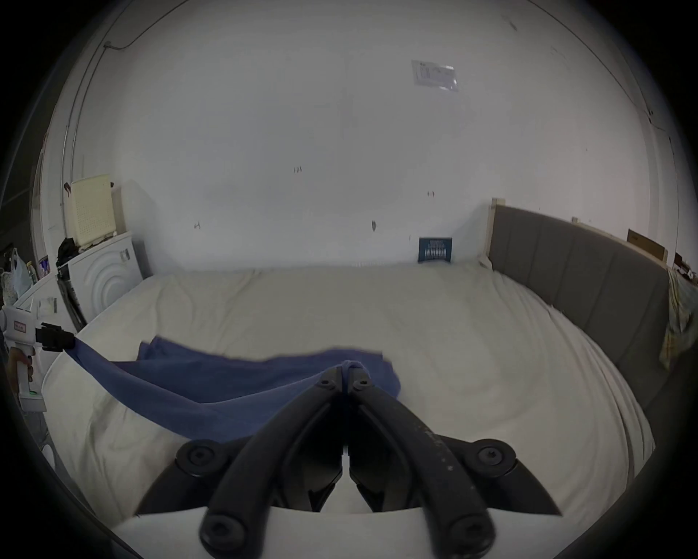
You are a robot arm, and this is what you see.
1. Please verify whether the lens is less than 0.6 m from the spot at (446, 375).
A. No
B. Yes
B
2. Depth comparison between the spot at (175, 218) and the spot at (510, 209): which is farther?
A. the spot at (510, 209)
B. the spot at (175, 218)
B
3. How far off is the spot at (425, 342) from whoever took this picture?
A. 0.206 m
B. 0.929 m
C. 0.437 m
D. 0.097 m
C
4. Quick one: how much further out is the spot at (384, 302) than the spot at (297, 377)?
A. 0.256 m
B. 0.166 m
A
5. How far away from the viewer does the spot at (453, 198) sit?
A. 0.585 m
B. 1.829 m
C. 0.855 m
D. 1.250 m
C
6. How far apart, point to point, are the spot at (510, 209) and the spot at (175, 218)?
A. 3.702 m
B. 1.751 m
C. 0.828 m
B
